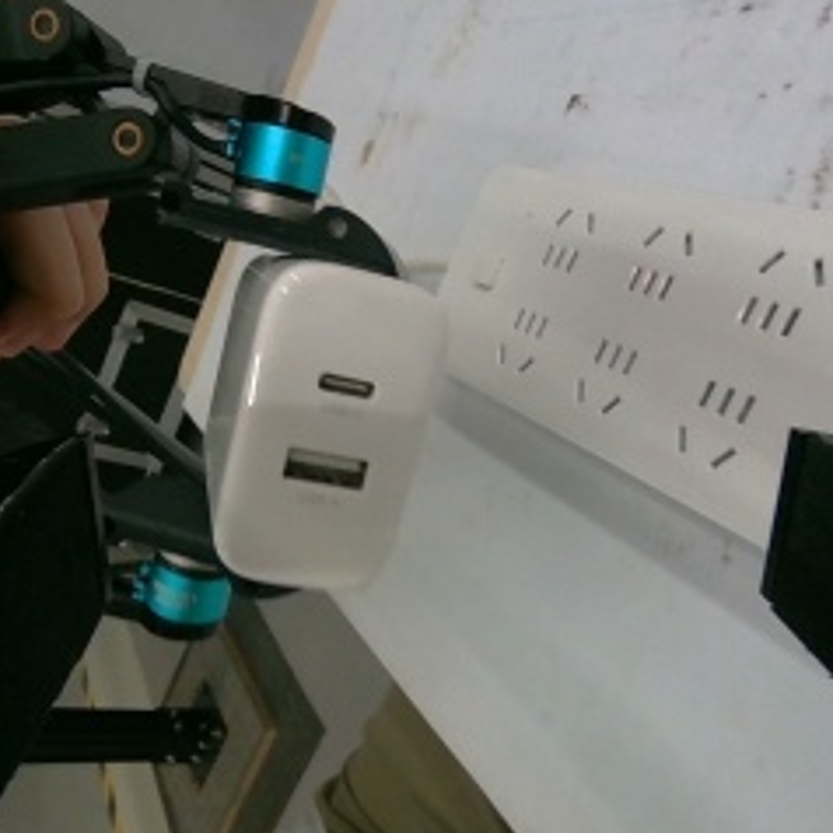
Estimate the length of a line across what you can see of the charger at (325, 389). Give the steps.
Real span ≈ 4.7 cm
Opposite edges: (280, 582), (353, 272)
Apparent span = √((353 - 280)² + (582 - 272)²) = 318 px
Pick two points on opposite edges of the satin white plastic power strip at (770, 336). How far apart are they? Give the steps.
Real span ≈ 8.8 cm
Opposite edges: (742, 535), (788, 213)
Apparent span = √((788 - 742)² + (535 - 213)²) = 325 px
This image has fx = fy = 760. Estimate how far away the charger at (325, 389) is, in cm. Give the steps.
Depth = focal length · real span / apparent span = 760 · 4.7 / 318 = 11.2 cm
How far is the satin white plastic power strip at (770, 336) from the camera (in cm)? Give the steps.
Depth = focal length · real span / apparent span = 760 · 8.8 / 325 = 20.6 cm
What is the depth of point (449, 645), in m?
0.31
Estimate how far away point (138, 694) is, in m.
2.42
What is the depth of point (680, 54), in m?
0.28
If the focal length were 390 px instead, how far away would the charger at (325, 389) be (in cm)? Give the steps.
Depth = focal length · real span / apparent span = 390 · 4.7 / 318 = 5.8 cm
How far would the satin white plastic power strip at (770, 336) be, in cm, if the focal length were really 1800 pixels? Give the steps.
Depth = focal length · real span / apparent span = 1800 · 8.8 / 325 = 48.7 cm
